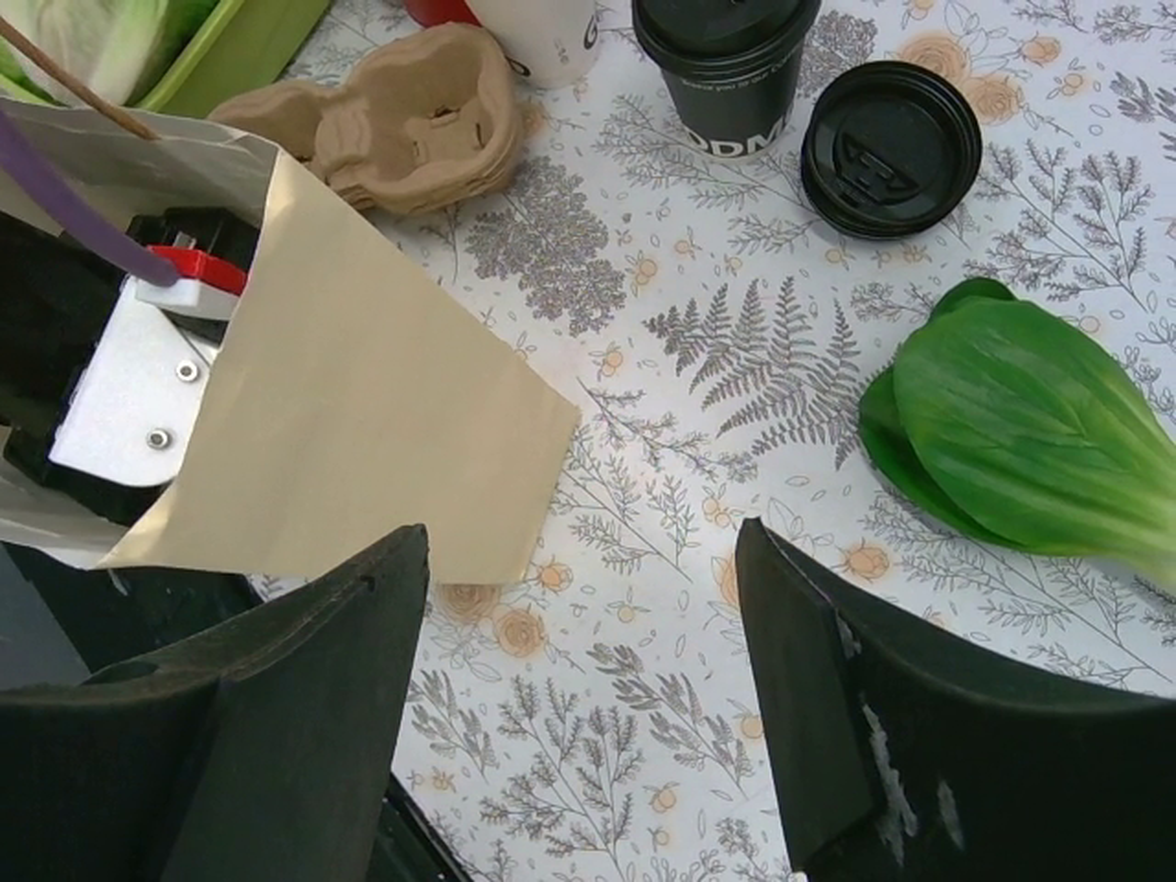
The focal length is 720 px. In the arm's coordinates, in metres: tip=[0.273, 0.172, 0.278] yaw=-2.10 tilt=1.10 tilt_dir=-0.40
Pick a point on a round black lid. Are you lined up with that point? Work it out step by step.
Round black lid: pixel (691, 26)
Where the gripper would land if lowered straight down: (708, 582)
Offset right in the picture ~ 0.013 m (measured parallel to the ground, though from here the point appears left of the landing spot)
Offset up in the picture ~ 0.247 m
Picture right, in the arm's axes = (cos(yaw), sin(yaw)) = (cos(-2.10), sin(-2.10)) = (-0.505, -0.863)
Picture up, in the arm's axes = (-sin(yaw), cos(yaw)) = (0.863, -0.505)
Move = offset right * picture right + offset up * picture up = 0.013 * (-0.505, -0.863) + 0.247 * (0.863, -0.505) = (0.207, -0.136) m
Target = tip + move = (0.273, 0.172) + (0.207, -0.136) = (0.480, 0.036) m
Distance to move = sqrt(0.207**2 + (-0.136)**2) = 0.248 m
Lined up (within 0.02 m)? 0.248 >= 0.02, so no
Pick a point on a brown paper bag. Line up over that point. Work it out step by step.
Brown paper bag: pixel (364, 412)
Where the gripper would land if lowered straight down: (708, 582)
Offset right in the picture ~ -0.088 m
Offset up in the picture ~ 0.047 m
Picture right, in the arm's axes = (cos(yaw), sin(yaw)) = (cos(-2.10), sin(-2.10)) = (-0.505, -0.863)
Picture up, in the arm's axes = (-sin(yaw), cos(yaw)) = (0.863, -0.505)
Move = offset right * picture right + offset up * picture up = -0.088 * (-0.505, -0.863) + 0.047 * (0.863, -0.505) = (0.085, 0.052) m
Target = tip + move = (0.273, 0.172) + (0.085, 0.052) = (0.358, 0.224) m
Distance to move = sqrt(0.085**2 + 0.052**2) = 0.100 m
Lined up to begin with (within 0.02 m)? 0.100 >= 0.02, so no
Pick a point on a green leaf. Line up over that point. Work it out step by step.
Green leaf: pixel (1026, 421)
Where the gripper would land if lowered straight down: (708, 582)
Offset right in the picture ~ 0.147 m
Offset up in the picture ~ 0.065 m
Picture right, in the arm's axes = (cos(yaw), sin(yaw)) = (cos(-2.10), sin(-2.10)) = (-0.505, -0.863)
Picture up, in the arm's axes = (-sin(yaw), cos(yaw)) = (0.863, -0.505)
Move = offset right * picture right + offset up * picture up = 0.147 * (-0.505, -0.863) + 0.065 * (0.863, -0.505) = (-0.018, -0.160) m
Target = tip + move = (0.273, 0.172) + (-0.018, -0.160) = (0.255, 0.012) m
Distance to move = sqrt((-0.018)**2 + (-0.160)**2) = 0.161 m
Lined up to begin with (within 0.02 m)? 0.161 >= 0.02, so no
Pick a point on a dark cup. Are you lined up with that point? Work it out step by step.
Dark cup: pixel (724, 54)
Where the gripper would land if lowered straight down: (708, 582)
Offset right in the picture ~ 0.028 m
Offset up in the picture ~ 0.236 m
Picture right, in the arm's axes = (cos(yaw), sin(yaw)) = (cos(-2.10), sin(-2.10)) = (-0.505, -0.863)
Picture up, in the arm's axes = (-sin(yaw), cos(yaw)) = (0.863, -0.505)
Move = offset right * picture right + offset up * picture up = 0.028 * (-0.505, -0.863) + 0.236 * (0.863, -0.505) = (0.190, -0.143) m
Target = tip + move = (0.273, 0.172) + (0.190, -0.143) = (0.463, 0.029) m
Distance to move = sqrt(0.190**2 + (-0.143)**2) = 0.238 m
Lined up (within 0.02 m)? 0.238 >= 0.02, so no
